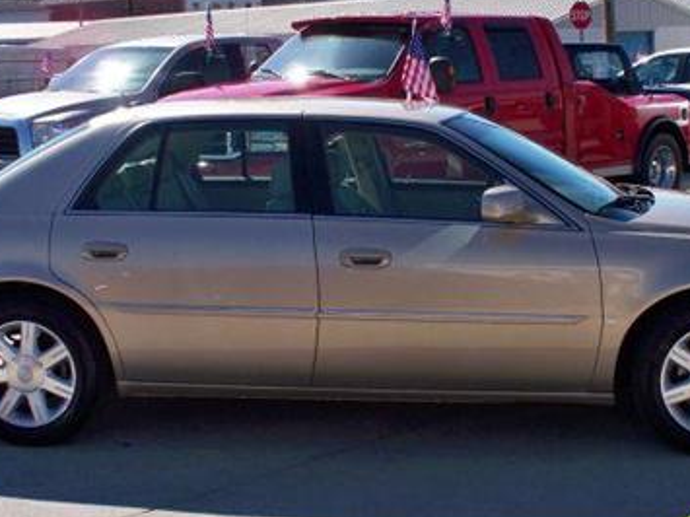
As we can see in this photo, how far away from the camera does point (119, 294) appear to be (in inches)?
236

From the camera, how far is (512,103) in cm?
1233

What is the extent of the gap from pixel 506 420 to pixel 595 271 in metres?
1.07

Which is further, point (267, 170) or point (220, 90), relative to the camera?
point (220, 90)

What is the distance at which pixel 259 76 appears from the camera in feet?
38.4

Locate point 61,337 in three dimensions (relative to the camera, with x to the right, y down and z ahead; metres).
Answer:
(-1.24, 0.34, 6.05)

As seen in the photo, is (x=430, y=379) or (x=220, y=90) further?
(x=220, y=90)

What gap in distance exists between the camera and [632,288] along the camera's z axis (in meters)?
5.70

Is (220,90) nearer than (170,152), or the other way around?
(170,152)

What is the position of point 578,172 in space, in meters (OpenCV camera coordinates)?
(1.13, -0.42, 6.59)

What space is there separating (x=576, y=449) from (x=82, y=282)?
2.28 metres

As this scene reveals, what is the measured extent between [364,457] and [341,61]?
6.08 metres

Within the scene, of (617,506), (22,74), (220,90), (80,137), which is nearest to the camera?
(617,506)

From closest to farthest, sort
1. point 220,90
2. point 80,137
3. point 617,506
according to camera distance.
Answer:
point 617,506, point 80,137, point 220,90

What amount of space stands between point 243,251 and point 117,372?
800mm

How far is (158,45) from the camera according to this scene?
15.1 metres

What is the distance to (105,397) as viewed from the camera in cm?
640

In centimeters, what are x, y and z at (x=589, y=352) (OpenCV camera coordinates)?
(103, 40, 577)

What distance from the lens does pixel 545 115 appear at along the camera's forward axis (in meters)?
12.6

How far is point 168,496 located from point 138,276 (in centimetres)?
97

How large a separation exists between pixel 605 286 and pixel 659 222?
417mm

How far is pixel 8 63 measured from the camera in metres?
43.3

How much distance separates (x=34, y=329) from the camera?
239 inches
